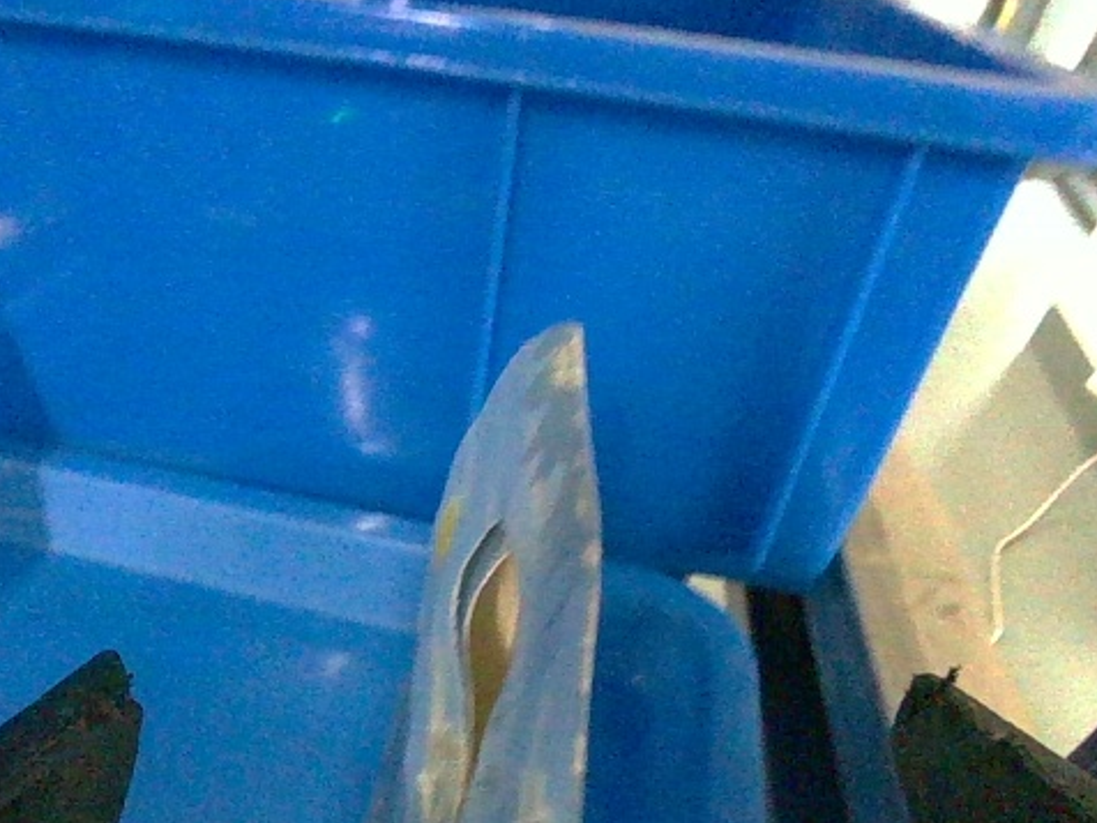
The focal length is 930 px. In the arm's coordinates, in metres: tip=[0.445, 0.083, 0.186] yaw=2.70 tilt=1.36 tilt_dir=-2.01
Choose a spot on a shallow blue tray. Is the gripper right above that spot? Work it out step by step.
Shallow blue tray: at (210, 593)
Where the gripper would land: (517, 683)
Error right in the picture ≈ -0.088 m
Error up in the picture ≈ 0.143 m
Picture right, in the arm's axes = (cos(yaw), sin(yaw)) = (cos(2.70), sin(2.70)) = (-0.904, 0.427)
Picture up, in the arm's axes = (-sin(yaw), cos(yaw)) = (-0.427, -0.904)
Move = error right * picture right + error up * picture up = -0.088 * (-0.904, 0.427) + 0.143 * (-0.427, -0.904) = (0.018, -0.167) m
Goal = tip + move = (0.445, 0.083) + (0.018, -0.167) = (0.463, -0.084) m
Length of the move = sqrt(0.018^2 + (-0.167)^2) = 0.168 m
Lined up (within 0.02 m)? 0.168 >= 0.02, so no
